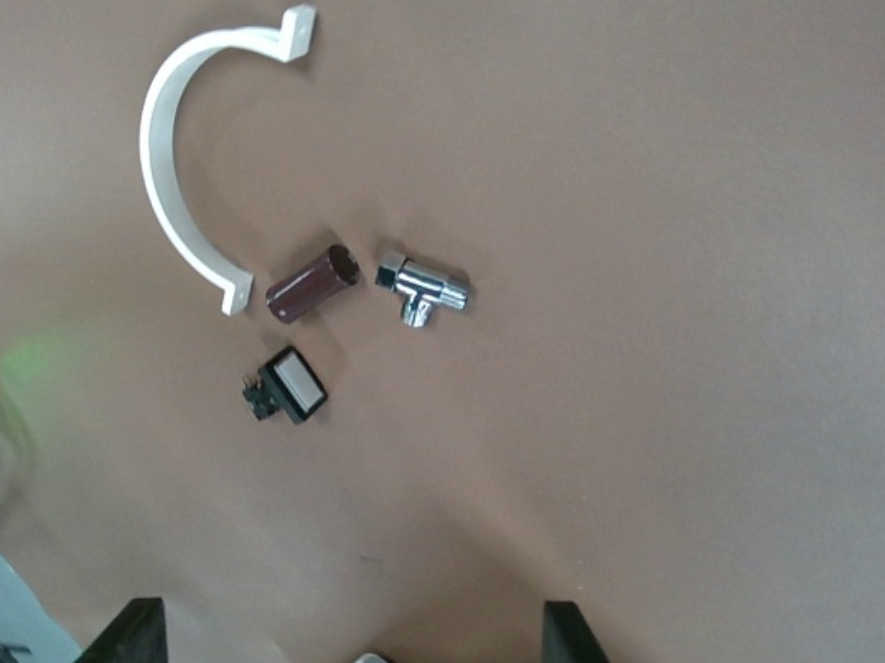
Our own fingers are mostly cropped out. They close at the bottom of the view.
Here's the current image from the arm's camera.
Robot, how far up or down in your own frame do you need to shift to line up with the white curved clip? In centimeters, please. Target offset 23.9 centimeters up.
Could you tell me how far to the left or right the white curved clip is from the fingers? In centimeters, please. Looks like 5.1 centimeters left.
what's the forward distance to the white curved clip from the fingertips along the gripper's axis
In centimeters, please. 21.1 centimeters or so.
